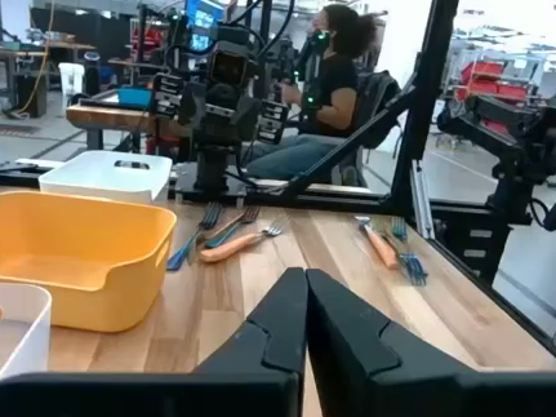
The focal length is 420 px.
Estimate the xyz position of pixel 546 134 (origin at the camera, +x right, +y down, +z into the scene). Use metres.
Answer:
(0.496, -0.136, 0.779)

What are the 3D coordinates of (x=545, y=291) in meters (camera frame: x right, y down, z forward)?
(1.634, 0.506, 2.563)

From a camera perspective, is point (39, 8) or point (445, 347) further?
point (39, 8)

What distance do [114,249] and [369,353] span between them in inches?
18.32

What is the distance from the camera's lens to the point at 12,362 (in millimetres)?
240

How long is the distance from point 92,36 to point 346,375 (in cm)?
542.9

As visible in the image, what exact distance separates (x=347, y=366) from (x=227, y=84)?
0.545m

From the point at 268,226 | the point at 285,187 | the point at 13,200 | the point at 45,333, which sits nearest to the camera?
the point at 45,333

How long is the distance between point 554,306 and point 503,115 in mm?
2080

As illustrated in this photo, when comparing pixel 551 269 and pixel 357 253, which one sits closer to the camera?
pixel 357 253

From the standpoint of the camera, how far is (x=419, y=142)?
77.3cm

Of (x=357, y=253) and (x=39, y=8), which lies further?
(x=39, y=8)

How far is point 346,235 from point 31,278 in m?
0.451

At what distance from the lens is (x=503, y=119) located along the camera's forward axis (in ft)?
2.711

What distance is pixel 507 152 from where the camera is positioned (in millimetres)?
820

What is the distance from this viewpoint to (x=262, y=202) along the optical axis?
77.4 centimetres

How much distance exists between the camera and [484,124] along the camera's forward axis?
87.8cm

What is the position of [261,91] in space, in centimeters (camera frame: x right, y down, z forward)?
(-2.4, -16.7, 59.8)

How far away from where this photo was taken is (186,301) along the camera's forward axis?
0.447 metres

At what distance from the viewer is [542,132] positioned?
781mm

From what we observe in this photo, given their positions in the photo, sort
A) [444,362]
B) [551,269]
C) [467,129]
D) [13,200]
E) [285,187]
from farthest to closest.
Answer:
1. [551,269]
2. [467,129]
3. [285,187]
4. [13,200]
5. [444,362]

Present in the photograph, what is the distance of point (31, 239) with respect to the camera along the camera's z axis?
0.476m

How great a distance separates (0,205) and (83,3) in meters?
5.073
